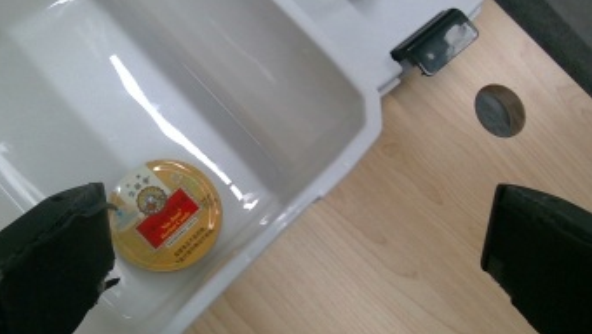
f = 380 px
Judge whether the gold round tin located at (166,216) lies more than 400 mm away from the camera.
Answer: no
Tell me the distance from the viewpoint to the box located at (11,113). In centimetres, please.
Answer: approximately 24.1 cm
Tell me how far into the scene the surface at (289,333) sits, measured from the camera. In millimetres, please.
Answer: approximately 254 mm
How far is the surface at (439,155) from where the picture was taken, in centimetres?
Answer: approximately 31.4 cm
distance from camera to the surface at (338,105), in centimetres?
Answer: approximately 18.7 cm
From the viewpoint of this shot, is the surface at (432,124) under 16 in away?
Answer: yes
